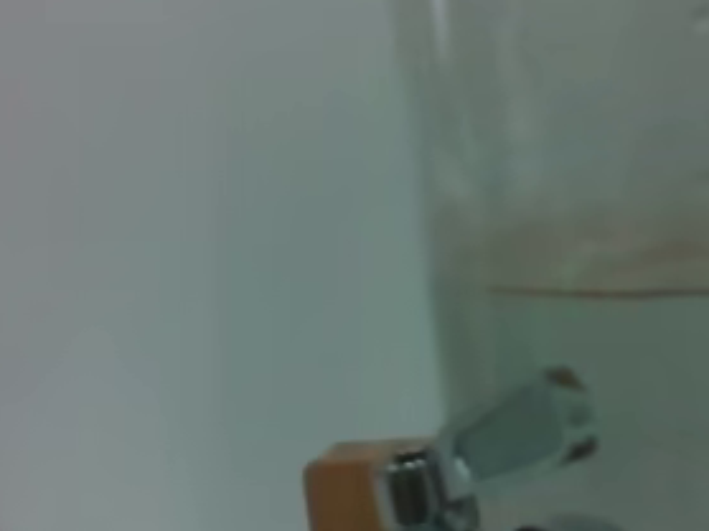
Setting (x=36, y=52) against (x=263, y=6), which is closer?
(x=263, y=6)

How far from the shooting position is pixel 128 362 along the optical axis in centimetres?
64.3

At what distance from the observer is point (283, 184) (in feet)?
1.785

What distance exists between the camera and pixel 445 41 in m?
0.239

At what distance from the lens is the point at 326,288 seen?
53.8 cm

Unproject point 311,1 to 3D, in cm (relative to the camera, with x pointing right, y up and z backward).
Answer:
(-1.4, 8.6, -51.3)

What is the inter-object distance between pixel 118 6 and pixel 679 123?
1.363ft

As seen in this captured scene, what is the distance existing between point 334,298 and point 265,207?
4.4 cm

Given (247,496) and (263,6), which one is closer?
(263,6)

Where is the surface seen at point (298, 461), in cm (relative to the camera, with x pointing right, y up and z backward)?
(-2.1, -7.3, -57.1)

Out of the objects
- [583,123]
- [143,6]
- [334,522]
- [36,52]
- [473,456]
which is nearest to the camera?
[473,456]

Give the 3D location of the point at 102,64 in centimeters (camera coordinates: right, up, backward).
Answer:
(-9.5, 7.6, -60.9)

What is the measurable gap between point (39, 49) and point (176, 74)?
0.091 meters

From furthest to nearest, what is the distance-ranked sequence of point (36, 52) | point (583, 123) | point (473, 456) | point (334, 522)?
1. point (36, 52)
2. point (334, 522)
3. point (583, 123)
4. point (473, 456)

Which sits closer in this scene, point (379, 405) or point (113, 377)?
point (379, 405)

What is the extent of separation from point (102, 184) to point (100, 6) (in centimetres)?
7.1

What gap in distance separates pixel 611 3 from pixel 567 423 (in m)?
0.068

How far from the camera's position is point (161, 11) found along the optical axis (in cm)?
57.5

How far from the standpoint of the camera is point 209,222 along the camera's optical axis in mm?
581

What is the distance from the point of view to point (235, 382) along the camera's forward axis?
591 millimetres

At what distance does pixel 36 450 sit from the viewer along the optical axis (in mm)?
719

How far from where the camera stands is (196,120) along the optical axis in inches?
22.55
